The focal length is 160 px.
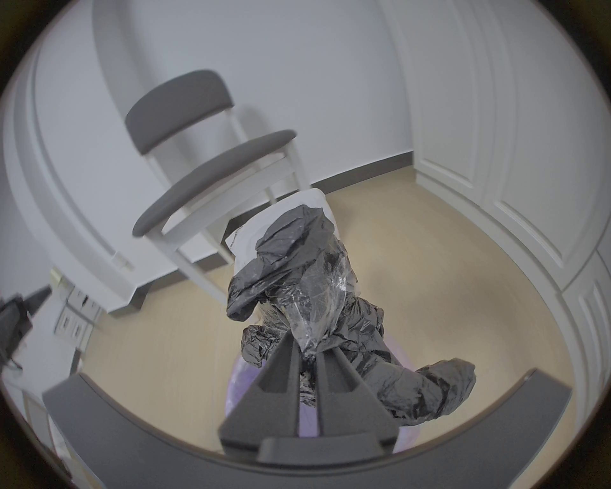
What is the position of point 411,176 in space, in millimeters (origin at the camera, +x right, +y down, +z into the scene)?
(613, -392, 802)

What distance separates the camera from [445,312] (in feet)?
1.083

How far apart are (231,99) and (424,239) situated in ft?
2.825

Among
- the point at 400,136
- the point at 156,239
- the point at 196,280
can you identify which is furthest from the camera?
the point at 400,136

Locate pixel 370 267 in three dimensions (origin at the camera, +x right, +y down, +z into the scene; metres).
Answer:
(0.215, 0.074, 0.515)

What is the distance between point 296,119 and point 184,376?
1163 mm

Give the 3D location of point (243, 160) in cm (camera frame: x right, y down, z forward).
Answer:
(-11.0, -15.2, 26.7)

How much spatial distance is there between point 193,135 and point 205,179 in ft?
2.182

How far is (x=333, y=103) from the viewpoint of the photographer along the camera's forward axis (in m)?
0.631

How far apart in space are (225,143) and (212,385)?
3.217 ft

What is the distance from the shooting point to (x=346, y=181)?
909 millimetres

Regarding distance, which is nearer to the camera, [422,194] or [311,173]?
[422,194]

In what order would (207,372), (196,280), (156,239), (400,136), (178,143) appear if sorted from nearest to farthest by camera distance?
(156,239) < (196,280) < (207,372) < (178,143) < (400,136)

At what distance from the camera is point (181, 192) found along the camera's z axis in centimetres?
23.2

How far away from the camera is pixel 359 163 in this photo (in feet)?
2.795

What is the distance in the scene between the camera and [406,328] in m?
0.350

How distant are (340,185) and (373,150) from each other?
279 millimetres

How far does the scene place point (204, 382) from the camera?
15.13 inches

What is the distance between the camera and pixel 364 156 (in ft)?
2.712

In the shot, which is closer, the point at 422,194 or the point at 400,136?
the point at 422,194

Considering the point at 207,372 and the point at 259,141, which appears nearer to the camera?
the point at 259,141

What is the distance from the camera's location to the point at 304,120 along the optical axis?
673mm

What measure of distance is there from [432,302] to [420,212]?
397mm
